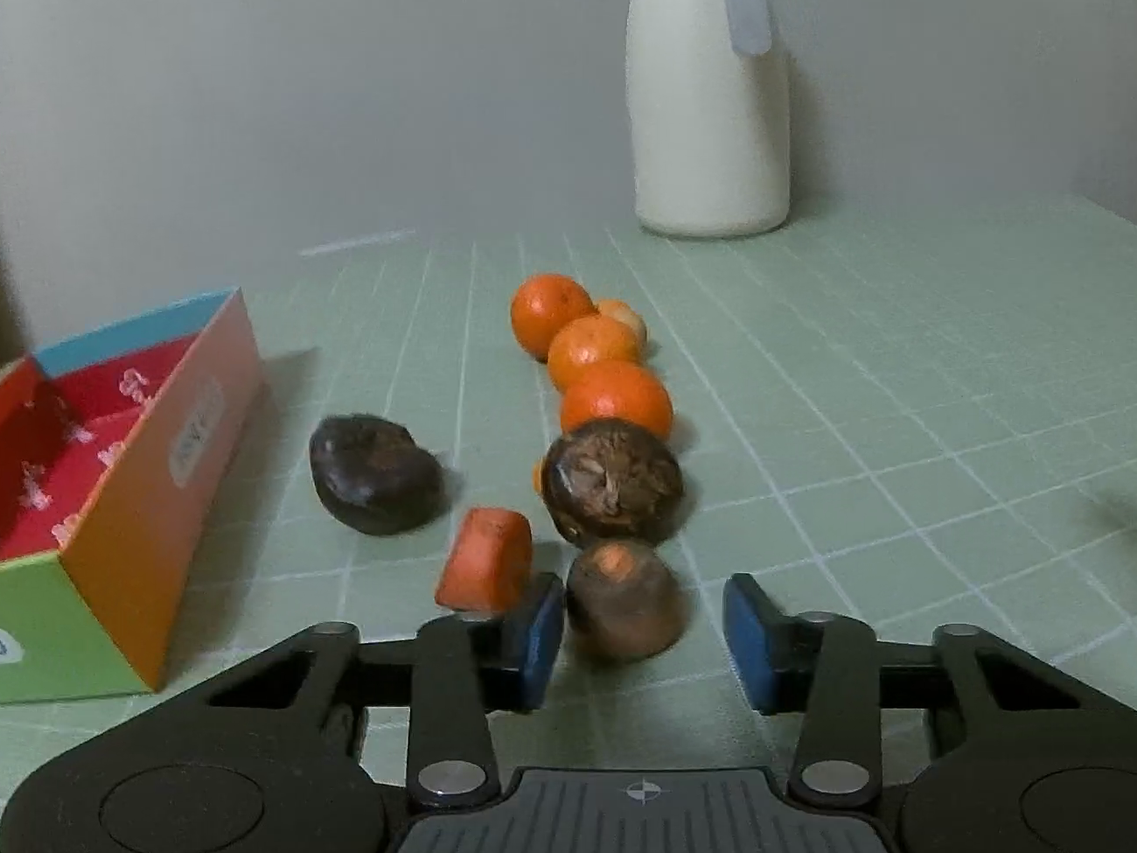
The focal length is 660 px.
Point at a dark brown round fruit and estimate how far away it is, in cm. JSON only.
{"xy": [627, 611], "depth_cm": 16.1}
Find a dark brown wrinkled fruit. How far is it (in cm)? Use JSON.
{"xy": [374, 480], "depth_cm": 21.6}
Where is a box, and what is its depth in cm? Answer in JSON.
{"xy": [83, 472], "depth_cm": 26.6}
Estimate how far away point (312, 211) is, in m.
0.551
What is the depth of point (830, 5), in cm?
53.3
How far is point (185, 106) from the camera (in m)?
0.466
